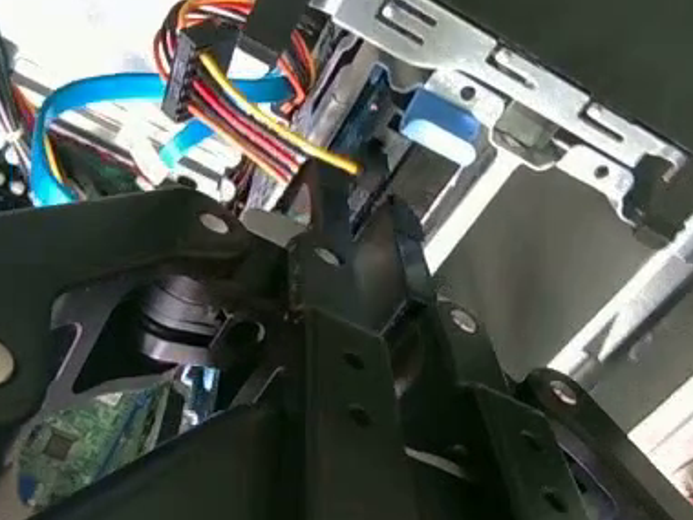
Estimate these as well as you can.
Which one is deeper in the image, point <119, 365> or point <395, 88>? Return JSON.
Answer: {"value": "point <395, 88>"}
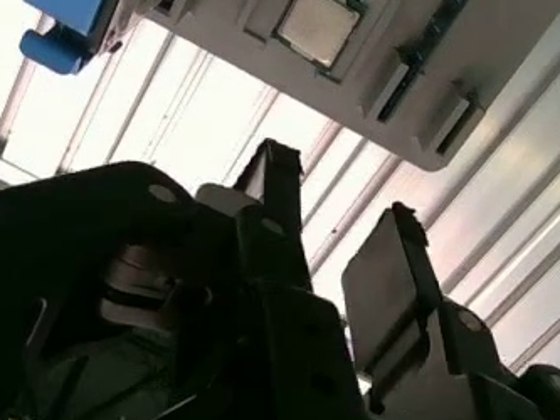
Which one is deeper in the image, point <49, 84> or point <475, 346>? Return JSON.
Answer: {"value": "point <49, 84>"}
